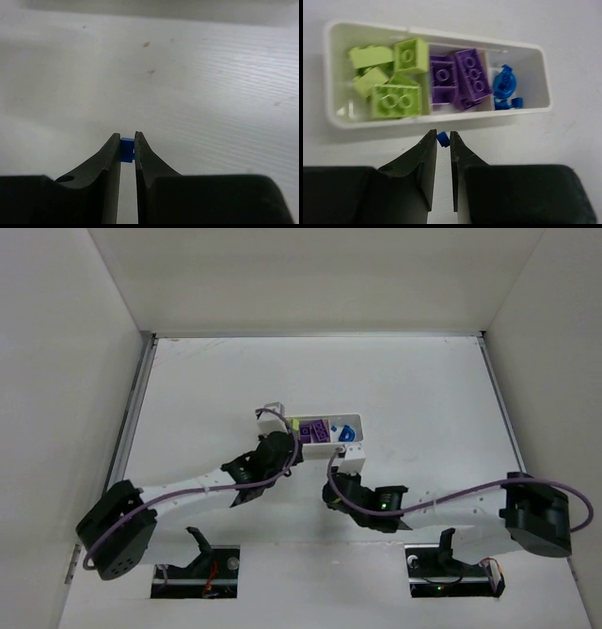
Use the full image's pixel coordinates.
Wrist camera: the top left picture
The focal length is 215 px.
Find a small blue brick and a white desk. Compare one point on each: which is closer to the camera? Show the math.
Small blue brick: at (126, 149), depth ≈ 13.9 cm
White desk: at (205, 86), depth ≈ 18.8 cm
Depths: 13.9 < 18.8
Closer: small blue brick
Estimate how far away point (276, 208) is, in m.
0.031
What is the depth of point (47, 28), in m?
0.232
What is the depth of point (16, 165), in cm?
23.9
